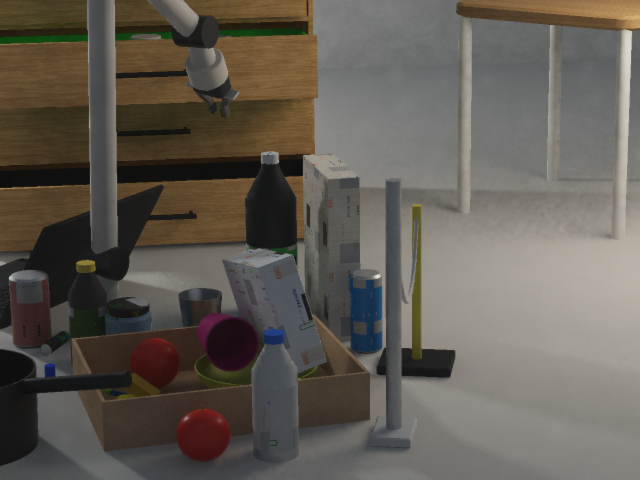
The photo places the bottle at (x=275, y=401) at a depth of 7.8 feet.
The real-world distance between the battery at (x=54, y=343) and the block at (x=141, y=387) is approximately 1.1 feet.
The battery at (x=54, y=343) lies at roughly 9.4 feet from the camera.
